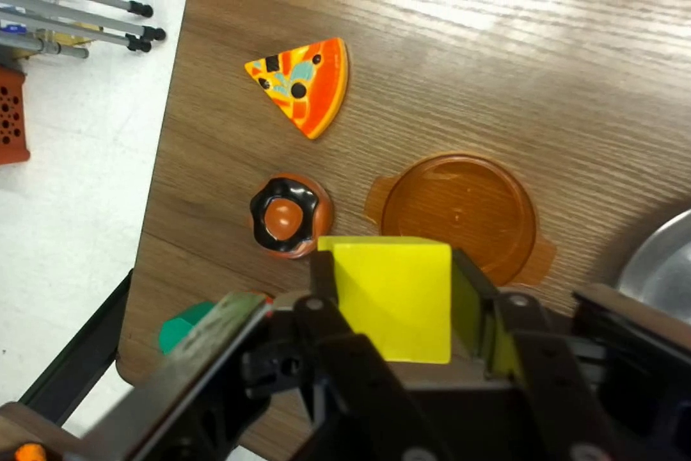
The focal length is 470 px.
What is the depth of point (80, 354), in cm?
38.7
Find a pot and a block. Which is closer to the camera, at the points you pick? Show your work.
Pot: pixel (459, 208), depth ~ 29.5 cm
Block: pixel (394, 303), depth ~ 15.8 cm
Compare the depths: 15.8 < 29.5
Answer: block
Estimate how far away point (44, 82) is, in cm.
124.9
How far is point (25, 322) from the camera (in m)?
1.426
